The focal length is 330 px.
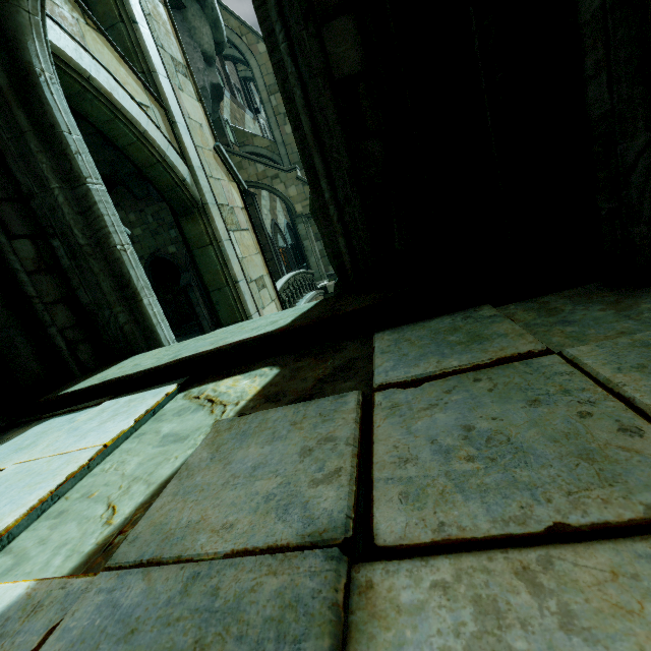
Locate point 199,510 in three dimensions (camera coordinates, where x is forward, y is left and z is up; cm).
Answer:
(108, 42, -61)

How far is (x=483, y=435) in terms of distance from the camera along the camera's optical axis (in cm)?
106

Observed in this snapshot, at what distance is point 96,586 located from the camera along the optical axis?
94 cm

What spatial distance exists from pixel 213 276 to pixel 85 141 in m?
15.5

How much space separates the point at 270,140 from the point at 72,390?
2600 centimetres

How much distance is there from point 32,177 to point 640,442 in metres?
5.06

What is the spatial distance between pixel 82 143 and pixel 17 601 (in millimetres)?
4418

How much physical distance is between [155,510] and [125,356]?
3.37 metres

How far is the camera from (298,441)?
1.28 metres

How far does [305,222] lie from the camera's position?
21906 millimetres

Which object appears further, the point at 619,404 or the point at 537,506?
the point at 619,404

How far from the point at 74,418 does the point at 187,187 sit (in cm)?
543

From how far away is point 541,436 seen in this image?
3.21 feet

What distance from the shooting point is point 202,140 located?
7863 millimetres

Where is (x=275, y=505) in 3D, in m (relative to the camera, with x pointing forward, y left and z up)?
(1.00, 0.15, -0.55)

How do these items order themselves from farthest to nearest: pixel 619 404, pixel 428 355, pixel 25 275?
1. pixel 25 275
2. pixel 428 355
3. pixel 619 404

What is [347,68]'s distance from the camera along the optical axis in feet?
9.08

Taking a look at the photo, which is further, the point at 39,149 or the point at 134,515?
the point at 39,149

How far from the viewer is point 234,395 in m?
2.26

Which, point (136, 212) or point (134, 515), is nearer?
point (134, 515)

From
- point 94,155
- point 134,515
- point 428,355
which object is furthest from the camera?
point 94,155

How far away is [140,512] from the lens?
1.35 meters

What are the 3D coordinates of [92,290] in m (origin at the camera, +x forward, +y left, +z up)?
(3.75, 2.69, 0.40)
